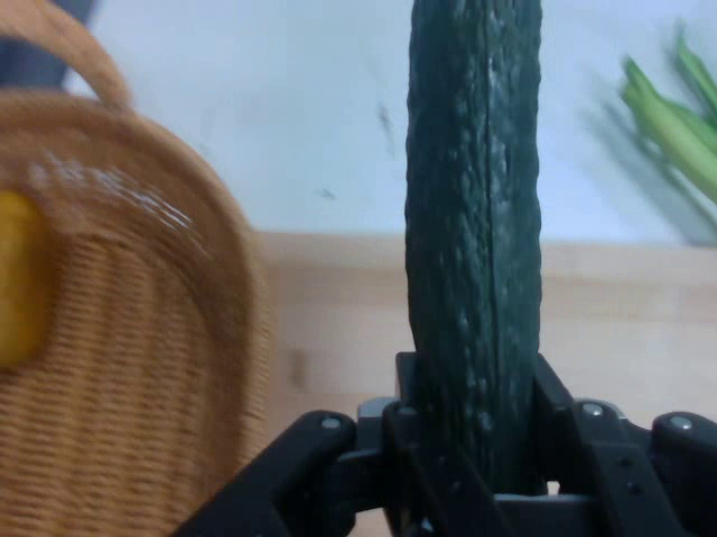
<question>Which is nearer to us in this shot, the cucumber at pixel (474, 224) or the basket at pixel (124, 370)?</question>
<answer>Closer: the cucumber</answer>
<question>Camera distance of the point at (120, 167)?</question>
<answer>Roughly 35.1 cm.</answer>
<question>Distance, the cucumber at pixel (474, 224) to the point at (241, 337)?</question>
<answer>It's about 19.7 cm.</answer>
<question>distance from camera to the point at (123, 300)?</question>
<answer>Maybe 36.4 cm.</answer>
